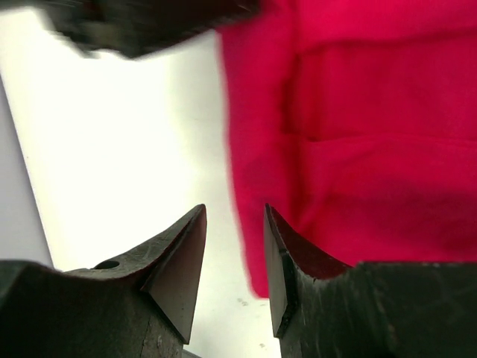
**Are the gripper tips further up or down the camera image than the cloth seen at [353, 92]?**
down

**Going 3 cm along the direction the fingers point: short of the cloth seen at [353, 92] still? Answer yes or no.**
yes

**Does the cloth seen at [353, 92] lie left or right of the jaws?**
right

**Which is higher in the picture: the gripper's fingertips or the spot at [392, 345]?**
the gripper's fingertips

